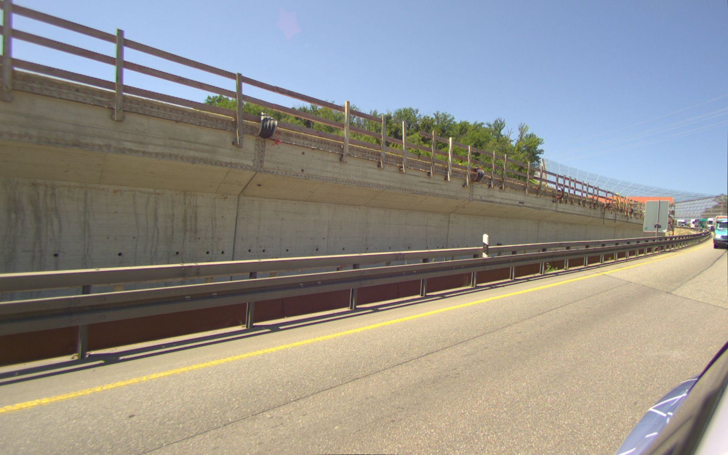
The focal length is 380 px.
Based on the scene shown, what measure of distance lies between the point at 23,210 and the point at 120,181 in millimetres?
1729

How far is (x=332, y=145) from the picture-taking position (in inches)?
438

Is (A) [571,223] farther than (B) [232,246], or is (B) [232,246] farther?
(A) [571,223]

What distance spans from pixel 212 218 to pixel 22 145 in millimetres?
4014

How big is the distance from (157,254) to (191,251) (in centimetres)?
77

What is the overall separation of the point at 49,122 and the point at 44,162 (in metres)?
0.85

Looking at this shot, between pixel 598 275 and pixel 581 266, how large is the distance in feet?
9.11

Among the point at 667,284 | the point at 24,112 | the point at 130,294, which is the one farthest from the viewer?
the point at 667,284

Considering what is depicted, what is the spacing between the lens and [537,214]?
2231cm

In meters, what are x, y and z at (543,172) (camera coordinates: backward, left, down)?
(-20.87, -10.23, -2.69)

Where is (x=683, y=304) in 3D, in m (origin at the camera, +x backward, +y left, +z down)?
(-7.21, -6.22, 1.51)

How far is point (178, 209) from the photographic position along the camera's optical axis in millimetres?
9295

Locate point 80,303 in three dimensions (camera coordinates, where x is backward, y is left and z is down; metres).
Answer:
(-8.06, 5.96, 1.66)

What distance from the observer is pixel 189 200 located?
9.45 metres

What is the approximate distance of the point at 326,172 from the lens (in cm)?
1097

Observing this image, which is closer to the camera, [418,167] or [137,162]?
[137,162]

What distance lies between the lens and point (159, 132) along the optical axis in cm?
800

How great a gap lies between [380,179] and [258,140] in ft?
14.5

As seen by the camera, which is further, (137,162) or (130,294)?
(130,294)

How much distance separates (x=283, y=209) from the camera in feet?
36.9

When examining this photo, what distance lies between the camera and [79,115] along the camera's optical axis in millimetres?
7085

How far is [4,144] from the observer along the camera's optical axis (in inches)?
257

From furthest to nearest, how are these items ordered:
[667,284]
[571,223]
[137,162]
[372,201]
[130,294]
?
[571,223], [372,201], [667,284], [130,294], [137,162]
